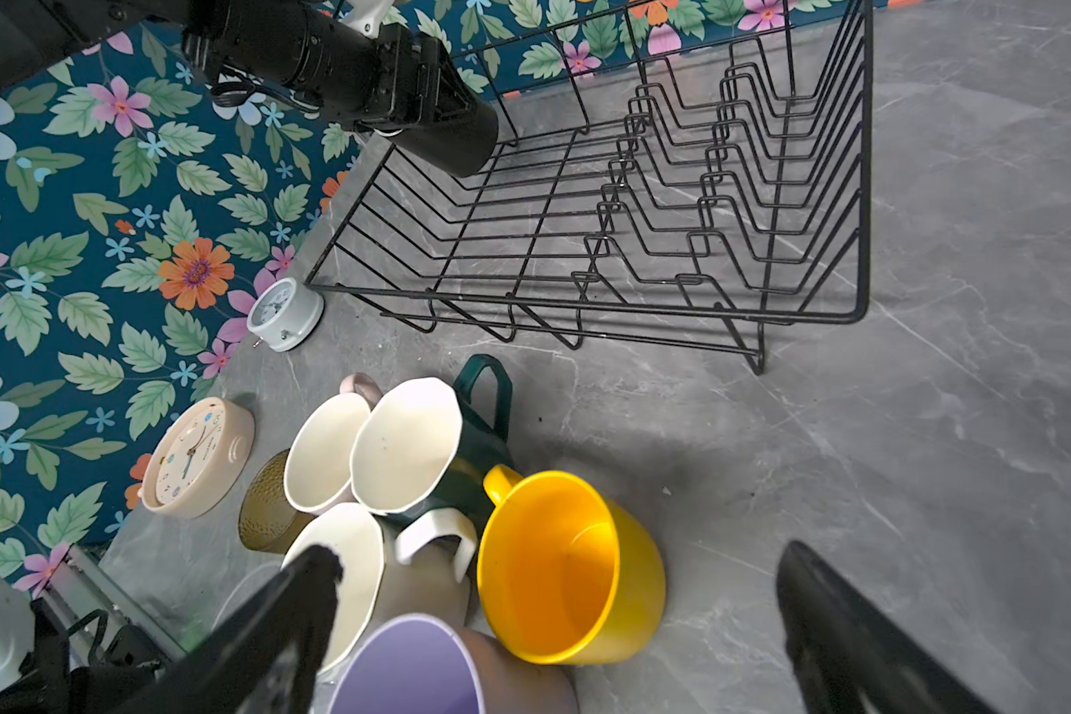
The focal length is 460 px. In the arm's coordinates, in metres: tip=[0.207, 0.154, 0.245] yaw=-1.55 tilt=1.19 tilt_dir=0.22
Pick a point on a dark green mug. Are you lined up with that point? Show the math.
Dark green mug: pixel (426, 454)
Where the gripper would land if it went straight down: (737, 646)
Error right in the picture ≈ -0.184 m
Error up in the picture ≈ 0.114 m
Picture right, in the arm's axes = (cos(yaw), sin(yaw)) = (cos(-1.55), sin(-1.55)) = (0.021, -1.000)
Picture up, in the arm's axes = (-sin(yaw), cos(yaw)) = (1.000, 0.021)
Move = error right × picture right + error up × picture up = -0.184 × (0.021, -1.000) + 0.114 × (1.000, 0.021) = (0.110, 0.186) m
Goal = tip + move = (0.207, 0.154) + (0.110, 0.186) = (0.317, 0.340) m
Distance to move = √(0.110² + 0.186²) = 0.216 m
Lined up (within 0.02 m)? 0.216 ≥ 0.02, so no
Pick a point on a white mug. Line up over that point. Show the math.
White mug: pixel (398, 574)
Where the gripper would land if it went straight down: (737, 646)
Error right in the picture ≈ -0.163 m
Error up in the picture ≈ 0.032 m
Picture right, in the arm's axes = (cos(yaw), sin(yaw)) = (cos(-1.55), sin(-1.55)) = (0.021, -1.000)
Picture up, in the arm's axes = (-sin(yaw), cos(yaw)) = (1.000, 0.021)
Move = error right × picture right + error up × picture up = -0.163 × (0.021, -1.000) + 0.032 × (1.000, 0.021) = (0.029, 0.164) m
Goal = tip + move = (0.207, 0.154) + (0.029, 0.164) = (0.236, 0.318) m
Distance to move = √(0.029² + 0.164²) = 0.167 m
Lined up already (within 0.02 m)? 0.167 ≥ 0.02, so no
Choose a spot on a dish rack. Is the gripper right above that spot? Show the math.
Dish rack: pixel (670, 220)
Where the gripper would land if it went straight down: (737, 646)
Error right in the picture ≈ 0.017 m, ignoring height (the point only appears left of the landing spot because of the viewpoint)
Error up in the picture ≈ 0.312 m
Picture right, in the arm's axes = (cos(yaw), sin(yaw)) = (cos(-1.55), sin(-1.55)) = (0.021, -1.000)
Picture up, in the arm's axes = (-sin(yaw), cos(yaw)) = (1.000, 0.021)
Move = error right × picture right + error up × picture up = 0.017 × (0.021, -1.000) + 0.312 × (1.000, 0.021) = (0.312, -0.010) m
Goal = tip + move = (0.207, 0.154) + (0.312, -0.010) = (0.519, 0.144) m
Distance to move = √(0.312² + (-0.010)²) = 0.312 m
Lined up (within 0.02 m)? 0.312 ≥ 0.02, so no
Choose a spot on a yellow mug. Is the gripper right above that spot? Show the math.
Yellow mug: pixel (569, 557)
Where the gripper would land if it went straight down: (737, 646)
Error right in the picture ≈ -0.096 m
Error up in the picture ≈ 0.050 m
Picture right, in the arm's axes = (cos(yaw), sin(yaw)) = (cos(-1.55), sin(-1.55)) = (0.021, -1.000)
Picture up, in the arm's axes = (-sin(yaw), cos(yaw)) = (1.000, 0.021)
Move = error right × picture right + error up × picture up = -0.096 × (0.021, -1.000) + 0.050 × (1.000, 0.021) = (0.048, 0.097) m
Goal = tip + move = (0.207, 0.154) + (0.048, 0.097) = (0.255, 0.251) m
Distance to move = √(0.048² + 0.097²) = 0.108 m
Lined up (within 0.02 m)? 0.108 ≥ 0.02, so no
